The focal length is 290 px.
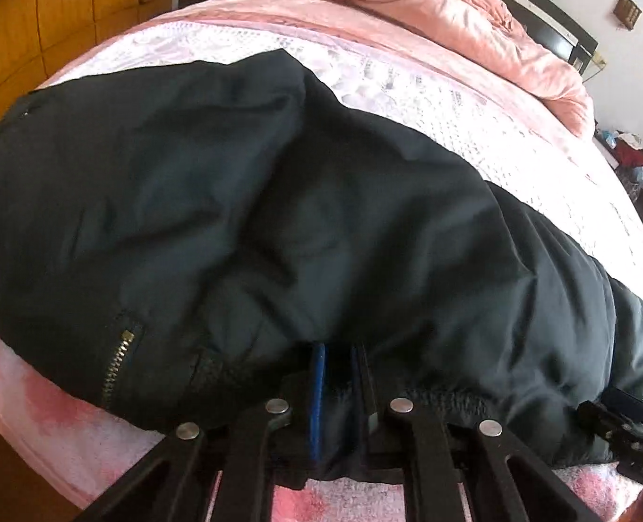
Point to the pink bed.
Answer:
[28, 378]

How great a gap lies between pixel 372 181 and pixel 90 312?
142 millimetres

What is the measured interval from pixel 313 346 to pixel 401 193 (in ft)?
0.28

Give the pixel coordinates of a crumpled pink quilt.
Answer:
(430,5)

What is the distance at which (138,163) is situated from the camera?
120 millimetres

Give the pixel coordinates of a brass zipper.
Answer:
(118, 359)

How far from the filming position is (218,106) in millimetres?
154

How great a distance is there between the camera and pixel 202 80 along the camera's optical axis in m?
0.16

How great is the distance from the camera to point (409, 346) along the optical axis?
11.6cm

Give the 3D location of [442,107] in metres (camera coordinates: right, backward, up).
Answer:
(0.153, -0.316, 0.200)

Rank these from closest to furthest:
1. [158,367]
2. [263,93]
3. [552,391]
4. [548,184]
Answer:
[158,367] → [552,391] → [263,93] → [548,184]

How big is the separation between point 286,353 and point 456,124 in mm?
331

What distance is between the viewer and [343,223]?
0.425 ft

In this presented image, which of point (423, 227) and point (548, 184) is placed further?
point (548, 184)

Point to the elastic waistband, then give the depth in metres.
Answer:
[445,399], 0.106 metres

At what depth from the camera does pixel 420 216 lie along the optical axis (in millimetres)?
136

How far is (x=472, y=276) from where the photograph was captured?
12.5 centimetres

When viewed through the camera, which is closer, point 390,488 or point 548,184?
point 390,488

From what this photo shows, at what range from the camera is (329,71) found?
0.988ft

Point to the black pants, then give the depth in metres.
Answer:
(251,200), 0.136 metres

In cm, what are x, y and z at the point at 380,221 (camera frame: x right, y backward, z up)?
(2.7, -13.3, 1.9)

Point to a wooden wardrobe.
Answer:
(28, 24)
